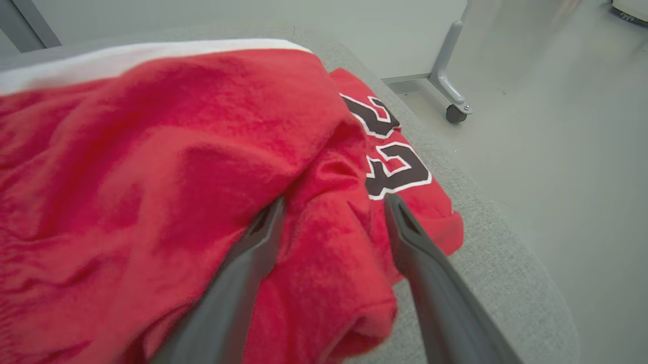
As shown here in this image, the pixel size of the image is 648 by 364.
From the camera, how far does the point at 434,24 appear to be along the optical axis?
0.701 metres

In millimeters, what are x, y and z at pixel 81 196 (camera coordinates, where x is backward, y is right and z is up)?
(-74, -75, -5)

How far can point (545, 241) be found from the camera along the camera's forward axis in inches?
23.07

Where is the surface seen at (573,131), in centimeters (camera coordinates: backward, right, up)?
(-82.5, 85.7, 17.2)

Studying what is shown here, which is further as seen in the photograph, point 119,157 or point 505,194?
point 505,194

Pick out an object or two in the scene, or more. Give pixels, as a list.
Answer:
- garment (151, 177)
- wheeled frame leg (450, 95)

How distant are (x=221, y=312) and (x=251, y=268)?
15mm

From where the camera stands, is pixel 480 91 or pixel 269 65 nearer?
pixel 269 65

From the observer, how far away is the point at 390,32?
71.4 centimetres

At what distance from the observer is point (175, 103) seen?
0.088 m

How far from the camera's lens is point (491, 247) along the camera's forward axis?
0.167 m

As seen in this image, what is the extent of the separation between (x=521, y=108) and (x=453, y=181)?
37.81 inches

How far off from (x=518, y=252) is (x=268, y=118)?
18.5 centimetres

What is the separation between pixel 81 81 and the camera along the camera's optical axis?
9.1 centimetres

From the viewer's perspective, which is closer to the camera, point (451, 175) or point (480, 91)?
point (451, 175)

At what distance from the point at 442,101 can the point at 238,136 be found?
935mm

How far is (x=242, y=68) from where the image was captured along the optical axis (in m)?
0.099

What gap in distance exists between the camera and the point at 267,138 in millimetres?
99
